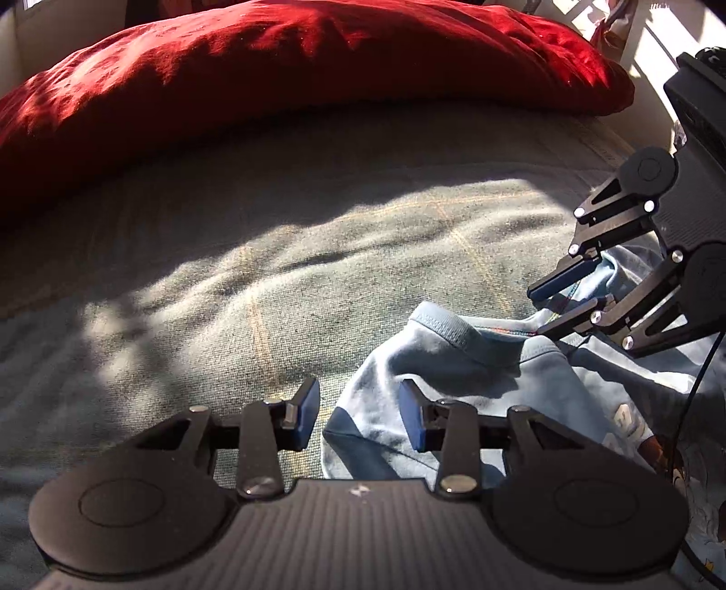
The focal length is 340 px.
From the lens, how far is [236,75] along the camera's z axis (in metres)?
0.282

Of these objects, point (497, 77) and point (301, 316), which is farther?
point (497, 77)

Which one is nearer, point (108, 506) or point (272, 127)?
point (108, 506)

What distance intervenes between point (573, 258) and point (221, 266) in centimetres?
24.6

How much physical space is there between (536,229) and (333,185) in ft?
0.607

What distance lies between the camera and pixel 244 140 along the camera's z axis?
1.079ft

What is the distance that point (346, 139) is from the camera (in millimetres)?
331

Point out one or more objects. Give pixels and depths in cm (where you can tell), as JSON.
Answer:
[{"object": "large red pillow", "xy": [295, 77], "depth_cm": 30.3}, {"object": "black cable", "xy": [680, 422]}, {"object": "light blue T-shirt", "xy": [477, 363], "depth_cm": 18.1}, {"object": "grey-green blanket", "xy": [272, 282], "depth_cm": 22.5}]

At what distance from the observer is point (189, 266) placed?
23.1cm

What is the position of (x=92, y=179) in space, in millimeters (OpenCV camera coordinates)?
(-315, -149, 286)

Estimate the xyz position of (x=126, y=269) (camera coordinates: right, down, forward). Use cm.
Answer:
(-19.0, -3.0, 22.9)

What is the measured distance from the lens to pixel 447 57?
33.9cm

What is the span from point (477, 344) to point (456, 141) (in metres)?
0.270

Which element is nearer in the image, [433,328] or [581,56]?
[433,328]

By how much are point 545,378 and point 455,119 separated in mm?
352

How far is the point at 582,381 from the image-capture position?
0.177 metres

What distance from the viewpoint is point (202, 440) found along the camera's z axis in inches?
2.96

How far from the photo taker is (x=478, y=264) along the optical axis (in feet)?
0.776
